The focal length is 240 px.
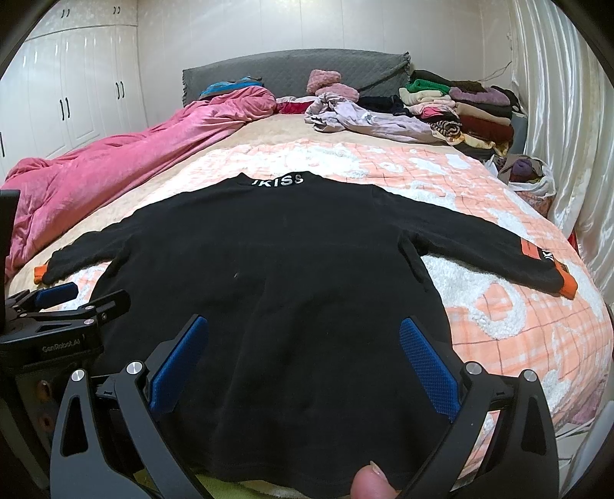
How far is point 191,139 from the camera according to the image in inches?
30.97

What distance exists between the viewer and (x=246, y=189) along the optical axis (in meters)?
0.40

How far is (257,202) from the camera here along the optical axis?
37.1 centimetres

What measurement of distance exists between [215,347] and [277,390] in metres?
0.07

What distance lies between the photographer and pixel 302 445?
12.1cm

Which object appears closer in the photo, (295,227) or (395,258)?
(395,258)

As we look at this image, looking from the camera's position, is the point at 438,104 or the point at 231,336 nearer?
the point at 231,336

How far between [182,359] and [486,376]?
0.11 meters

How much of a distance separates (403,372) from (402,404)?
0.098 ft

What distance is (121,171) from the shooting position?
0.55 meters

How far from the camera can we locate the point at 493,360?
0.16 m

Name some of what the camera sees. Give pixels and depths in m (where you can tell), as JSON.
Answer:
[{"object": "black long-sleeved sweater", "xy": [291, 261], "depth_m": 0.262}, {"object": "grey headboard", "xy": [291, 73], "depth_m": 1.648}, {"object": "pink duvet", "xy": [115, 161], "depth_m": 0.543}, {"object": "loose lilac garment", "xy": [368, 119], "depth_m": 0.975}, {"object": "curtain", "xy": [568, 115]}]

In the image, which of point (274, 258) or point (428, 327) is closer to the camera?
point (428, 327)

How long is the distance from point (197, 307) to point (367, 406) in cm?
18.0

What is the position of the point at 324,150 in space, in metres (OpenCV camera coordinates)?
(0.054, -0.289, 0.621)

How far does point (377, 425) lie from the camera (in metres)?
0.13

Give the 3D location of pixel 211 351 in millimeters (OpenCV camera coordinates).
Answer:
(-83, 87, 183)

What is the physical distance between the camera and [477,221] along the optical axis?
310 mm
